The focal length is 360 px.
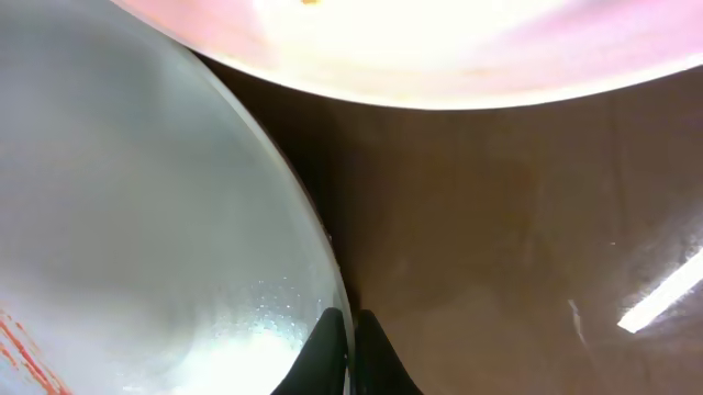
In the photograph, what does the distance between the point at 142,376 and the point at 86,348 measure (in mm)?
23

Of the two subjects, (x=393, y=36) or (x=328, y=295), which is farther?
(x=328, y=295)

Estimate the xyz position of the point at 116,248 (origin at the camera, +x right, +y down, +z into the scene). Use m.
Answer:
(-0.073, 0.017, 0.112)

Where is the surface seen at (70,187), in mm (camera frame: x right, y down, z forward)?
(-84, -3, 107)

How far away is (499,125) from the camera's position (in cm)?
8.0

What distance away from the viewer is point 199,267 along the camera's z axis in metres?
0.107

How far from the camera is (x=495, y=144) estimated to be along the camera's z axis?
8.1cm

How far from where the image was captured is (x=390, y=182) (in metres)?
0.090

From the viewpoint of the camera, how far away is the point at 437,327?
3.99 inches

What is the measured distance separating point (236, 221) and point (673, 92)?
0.104 meters

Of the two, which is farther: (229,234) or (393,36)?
(229,234)

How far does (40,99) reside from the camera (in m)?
0.099

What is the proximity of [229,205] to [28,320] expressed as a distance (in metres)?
0.099

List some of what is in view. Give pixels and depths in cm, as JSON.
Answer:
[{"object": "held plate", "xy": [144, 219], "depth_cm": 10.5}]

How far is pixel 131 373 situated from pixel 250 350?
53 mm

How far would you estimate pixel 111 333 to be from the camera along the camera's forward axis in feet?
0.410

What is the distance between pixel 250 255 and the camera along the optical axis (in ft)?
0.332
